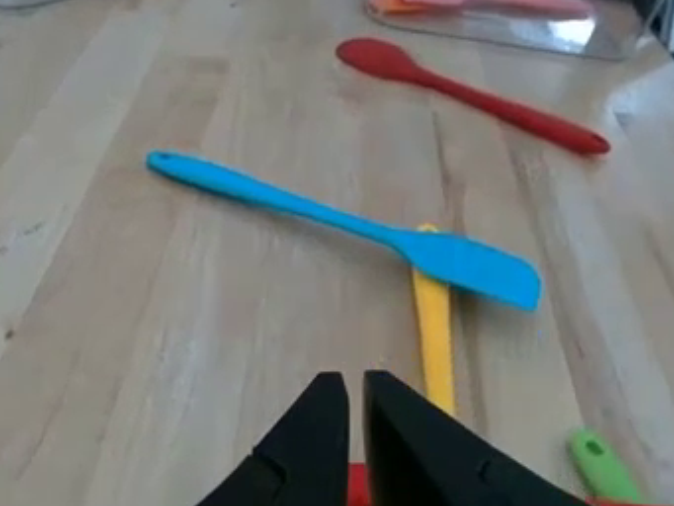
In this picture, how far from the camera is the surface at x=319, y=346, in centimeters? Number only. 26.6
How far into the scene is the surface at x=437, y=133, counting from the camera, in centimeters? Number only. 41.5
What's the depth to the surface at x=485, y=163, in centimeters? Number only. 40.0
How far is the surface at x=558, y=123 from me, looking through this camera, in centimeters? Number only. 43.4
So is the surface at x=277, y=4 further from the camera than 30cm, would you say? yep
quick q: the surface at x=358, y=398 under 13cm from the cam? nope
